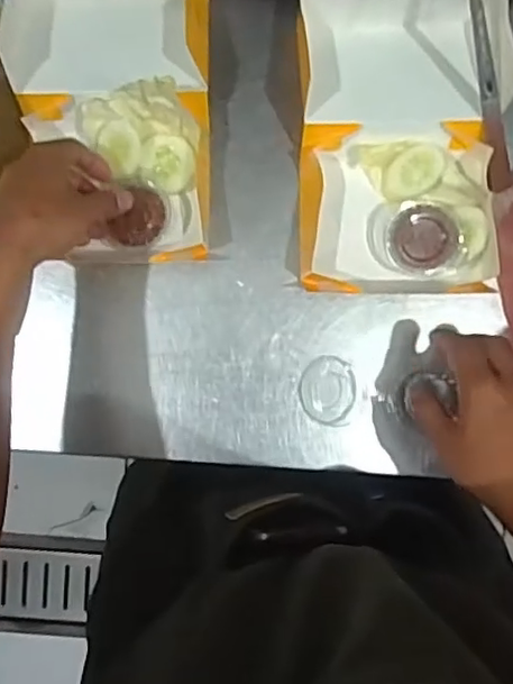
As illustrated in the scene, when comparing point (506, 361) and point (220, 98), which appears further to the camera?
point (220, 98)

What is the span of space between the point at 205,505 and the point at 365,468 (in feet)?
0.46

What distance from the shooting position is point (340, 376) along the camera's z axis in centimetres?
58.3

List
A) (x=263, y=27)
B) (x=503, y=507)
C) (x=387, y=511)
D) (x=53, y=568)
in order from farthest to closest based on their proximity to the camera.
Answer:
(x=53, y=568), (x=263, y=27), (x=387, y=511), (x=503, y=507)

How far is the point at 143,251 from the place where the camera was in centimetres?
56.6

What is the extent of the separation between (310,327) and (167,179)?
0.17 metres

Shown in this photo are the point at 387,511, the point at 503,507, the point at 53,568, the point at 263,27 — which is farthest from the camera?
the point at 53,568

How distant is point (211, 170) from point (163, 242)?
0.244 ft

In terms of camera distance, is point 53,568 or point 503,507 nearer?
point 503,507

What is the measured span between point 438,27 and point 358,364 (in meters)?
0.29

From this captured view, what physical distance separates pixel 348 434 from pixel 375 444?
0.02 meters

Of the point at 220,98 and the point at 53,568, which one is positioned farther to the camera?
the point at 53,568

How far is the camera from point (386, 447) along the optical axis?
0.58 m

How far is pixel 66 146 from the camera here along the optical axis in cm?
52.4

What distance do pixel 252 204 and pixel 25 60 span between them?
0.22 meters

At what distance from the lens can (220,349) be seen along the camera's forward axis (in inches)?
23.05

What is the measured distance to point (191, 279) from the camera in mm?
582

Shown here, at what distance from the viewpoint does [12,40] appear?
548 mm

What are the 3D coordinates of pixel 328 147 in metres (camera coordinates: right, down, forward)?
(0.059, -0.161, 0.568)

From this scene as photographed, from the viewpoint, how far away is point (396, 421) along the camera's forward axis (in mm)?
579

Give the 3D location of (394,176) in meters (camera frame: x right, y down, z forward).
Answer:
(0.115, -0.138, 0.574)

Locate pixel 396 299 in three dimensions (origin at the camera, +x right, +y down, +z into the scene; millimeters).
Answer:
(121, -37, 593)

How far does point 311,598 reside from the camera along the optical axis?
330mm
